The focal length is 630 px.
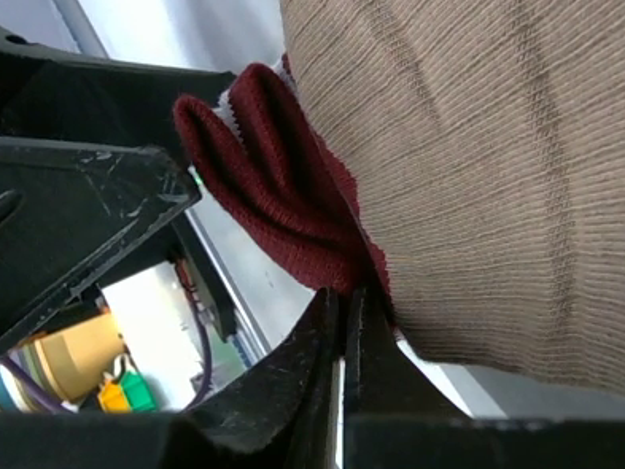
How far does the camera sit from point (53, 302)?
5.67 inches

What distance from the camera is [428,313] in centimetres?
12.0

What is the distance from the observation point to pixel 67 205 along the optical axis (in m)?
0.137

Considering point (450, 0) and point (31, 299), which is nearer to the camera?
point (450, 0)

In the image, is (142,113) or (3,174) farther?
(142,113)

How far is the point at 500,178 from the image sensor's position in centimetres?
8.5

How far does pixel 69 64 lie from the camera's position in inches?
7.54

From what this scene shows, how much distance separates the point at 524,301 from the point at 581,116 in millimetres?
32

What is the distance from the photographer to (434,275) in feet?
0.366

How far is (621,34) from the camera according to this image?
59 mm

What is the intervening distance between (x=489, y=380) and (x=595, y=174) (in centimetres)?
6.8

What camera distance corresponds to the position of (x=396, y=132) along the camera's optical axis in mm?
103

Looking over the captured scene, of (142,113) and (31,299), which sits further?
(142,113)

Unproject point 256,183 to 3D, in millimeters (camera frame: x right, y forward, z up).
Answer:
(-12, 142, 11)

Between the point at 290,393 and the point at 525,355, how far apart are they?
3.8cm

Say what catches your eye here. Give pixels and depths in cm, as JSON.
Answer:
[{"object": "sock", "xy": [566, 115], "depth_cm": 6.9}, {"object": "red cuff", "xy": [267, 177], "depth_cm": 14.2}]

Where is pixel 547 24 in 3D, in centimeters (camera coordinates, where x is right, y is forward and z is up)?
(2.6, 6.6, 2.3)

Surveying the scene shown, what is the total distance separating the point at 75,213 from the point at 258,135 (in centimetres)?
4.2
